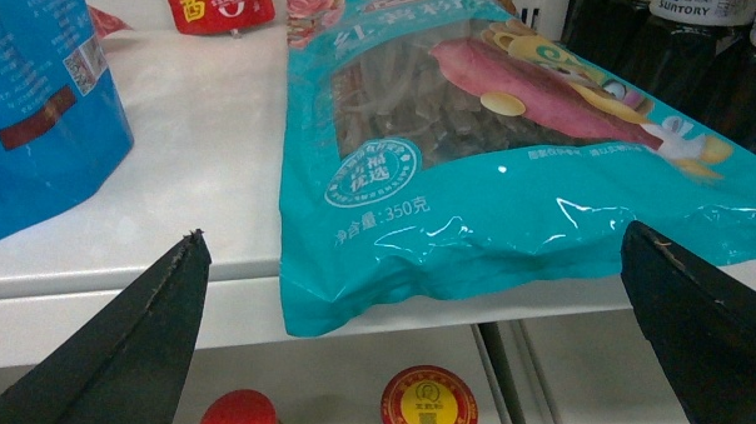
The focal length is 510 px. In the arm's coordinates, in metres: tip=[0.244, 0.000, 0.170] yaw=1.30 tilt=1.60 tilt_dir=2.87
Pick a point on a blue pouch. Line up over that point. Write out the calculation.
Blue pouch: at (23, 43)
Going straight down, the gripper lands: below the image
Gap right in the image ≈ -0.156 m
Gap up in the image ≈ 0.135 m
Image right, in the arm's axes = (cos(yaw), sin(yaw)) = (cos(1.30), sin(1.30)) = (0.267, 0.964)
Image up, in the arm's axes = (-sin(yaw), cos(yaw)) = (-0.964, 0.267)
Move = gap right × image right + gap up × image up = -0.156 × (0.267, 0.964) + 0.135 × (-0.964, 0.267) = (-0.172, -0.114) m
Target = tip + move = (0.244, 0.000) + (-0.172, -0.114) = (0.072, -0.114) m
Distance to move = √((-0.172)² + (-0.114)²) = 0.206 m
Lined up before moving (within 0.02 m)? 0.206 ≥ 0.02, so no
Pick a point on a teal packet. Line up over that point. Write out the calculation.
Teal packet: at (482, 166)
Going straight down, the gripper lands: below the image
Gap right in the image ≈ 0.037 m
Gap up in the image ≈ 0.091 m
Image right, in the arm's axes = (cos(yaw), sin(yaw)) = (cos(1.30), sin(1.30)) = (0.267, 0.964)
Image up, in the arm's axes = (-sin(yaw), cos(yaw)) = (-0.964, 0.267)
Move = gap right × image right + gap up × image up = 0.037 × (0.267, 0.964) + 0.091 × (-0.964, 0.267) = (-0.078, 0.060) m
Target = tip + move = (0.244, 0.000) + (-0.078, 0.060) = (0.166, 0.060) m
Distance to move = √((-0.078)² + 0.060²) = 0.098 m
Lined up before moving (within 0.02 m)? 0.098 ≥ 0.02, so no
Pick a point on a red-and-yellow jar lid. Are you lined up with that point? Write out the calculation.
Red-and-yellow jar lid: at (428, 399)
Going straight down, the gripper lands: below the image
Gap right in the image ≈ 0.033 m
Gap up in the image ≈ 0.143 m
Image right, in the arm's axes = (cos(yaw), sin(yaw)) = (cos(1.30), sin(1.30)) = (0.267, 0.964)
Image up, in the arm's axes = (-sin(yaw), cos(yaw)) = (-0.964, 0.267)
Move = gap right × image right + gap up × image up = 0.033 × (0.267, 0.964) + 0.143 × (-0.964, 0.267) = (-0.129, 0.070) m
Target = tip + move = (0.244, 0.000) + (-0.129, 0.070) = (0.115, 0.070) m
Distance to move = √((-0.129)² + 0.070²) = 0.147 m
Lined up (within 0.02 m)? 0.147 ≥ 0.02, so no
